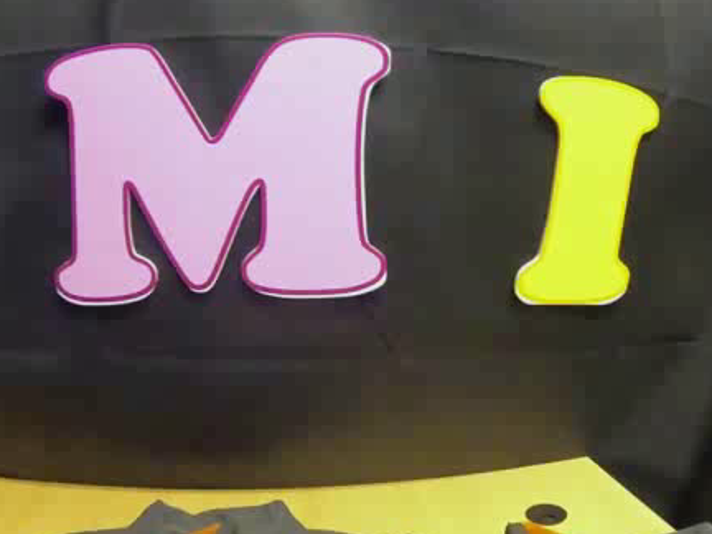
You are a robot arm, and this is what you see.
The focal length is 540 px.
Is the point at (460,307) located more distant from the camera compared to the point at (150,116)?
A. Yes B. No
A
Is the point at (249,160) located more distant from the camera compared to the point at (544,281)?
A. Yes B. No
B
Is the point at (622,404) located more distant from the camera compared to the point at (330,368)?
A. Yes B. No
A
